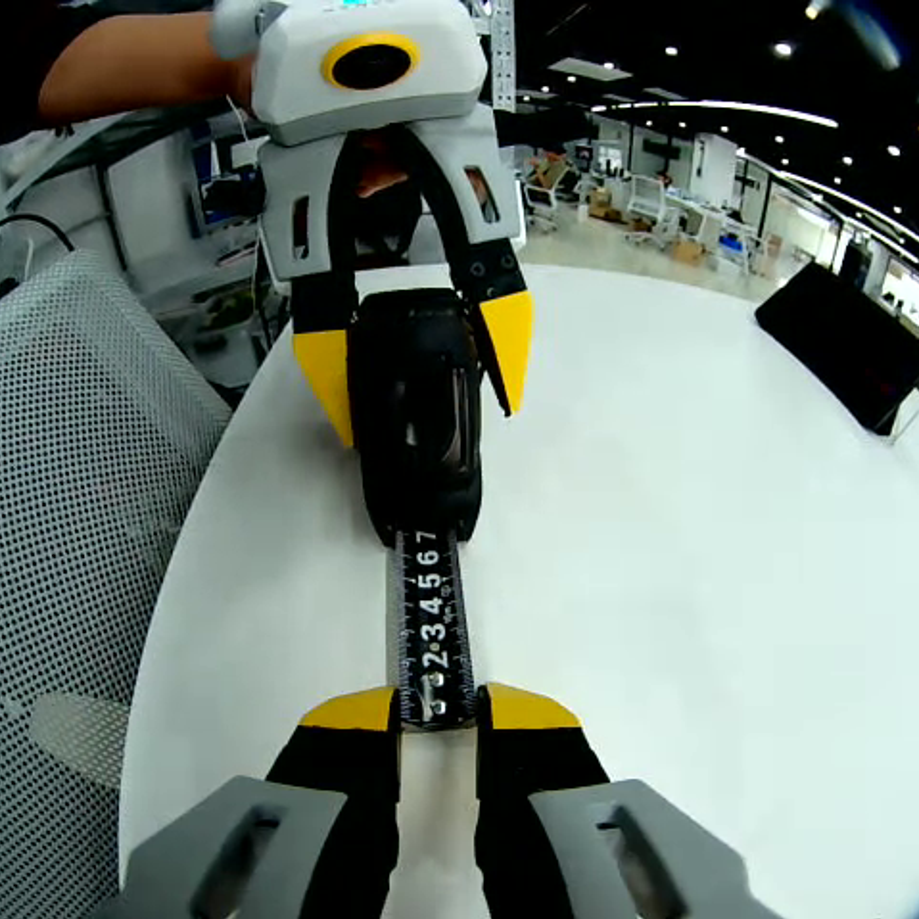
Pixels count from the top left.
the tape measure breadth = 0.9 in.
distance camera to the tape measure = 5.1 in.
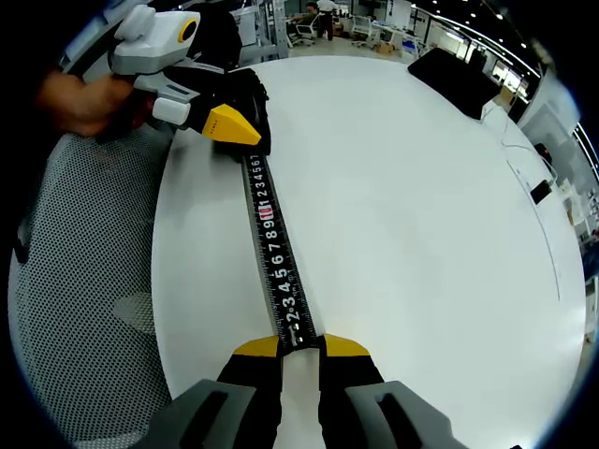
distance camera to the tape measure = 4.8 in.
